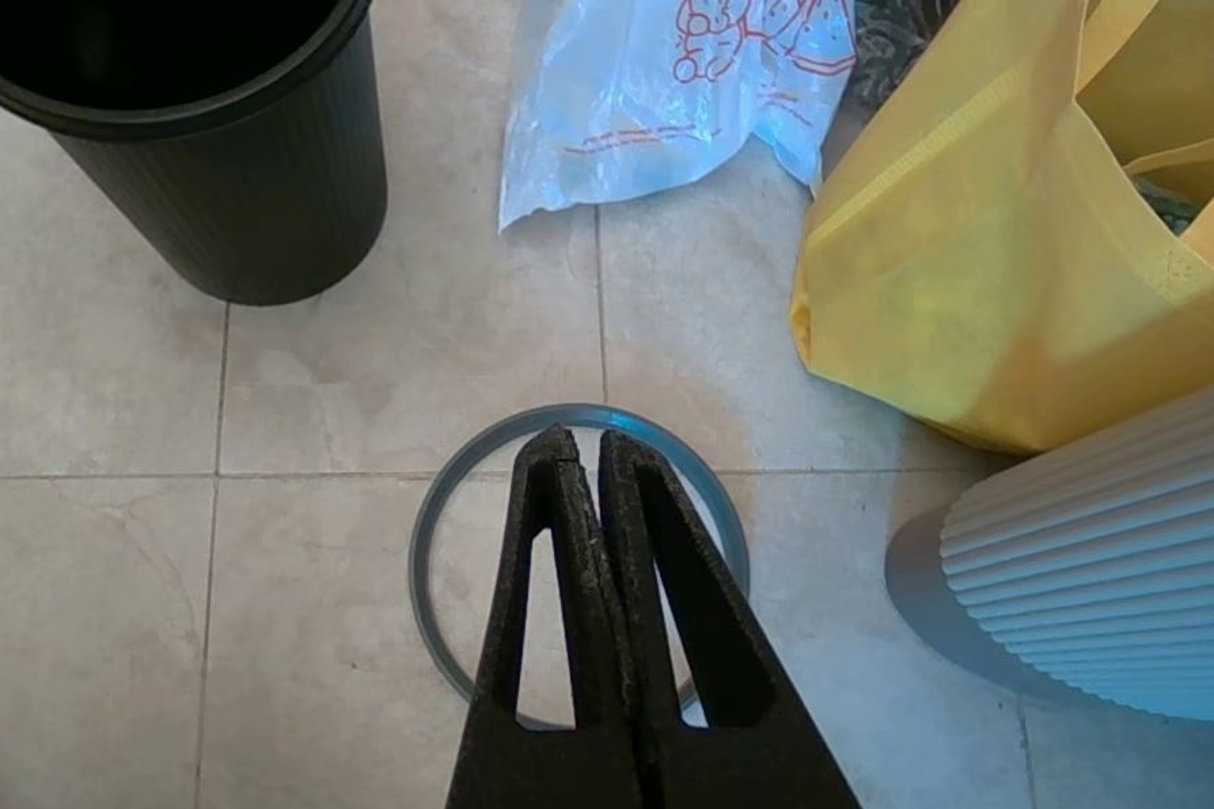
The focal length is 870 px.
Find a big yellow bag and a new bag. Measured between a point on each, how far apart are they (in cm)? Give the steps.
Big yellow bag: at (956, 272), depth: about 54.8 cm
New bag: at (657, 95), depth: about 66.7 cm
Offset in the image plane: about 23.8 cm
Depth offset = 66.7 - 54.8 = 11.9 cm
Total distance = sqrt(offset in the image plane^2 + depth offset^2) = sqrt(23.8^2 + 11.9^2) = 26.6 cm
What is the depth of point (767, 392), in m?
0.704
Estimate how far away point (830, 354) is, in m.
0.663
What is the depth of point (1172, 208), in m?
0.489
